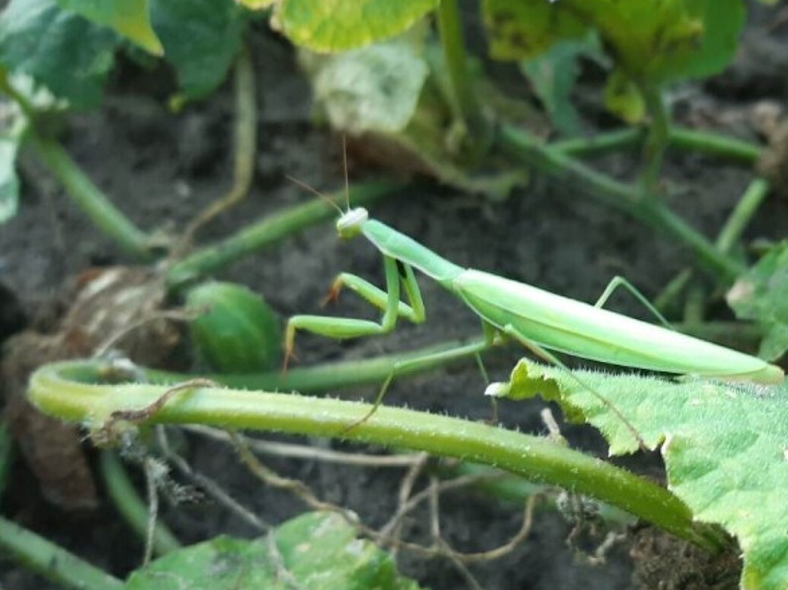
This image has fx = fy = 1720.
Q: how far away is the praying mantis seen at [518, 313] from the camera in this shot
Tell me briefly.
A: Somewhere near 10.1 inches.
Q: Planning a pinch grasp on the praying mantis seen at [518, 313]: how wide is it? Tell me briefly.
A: roughly 0.3 inches
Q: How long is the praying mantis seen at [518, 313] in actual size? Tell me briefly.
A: About 2.7 inches, I think.
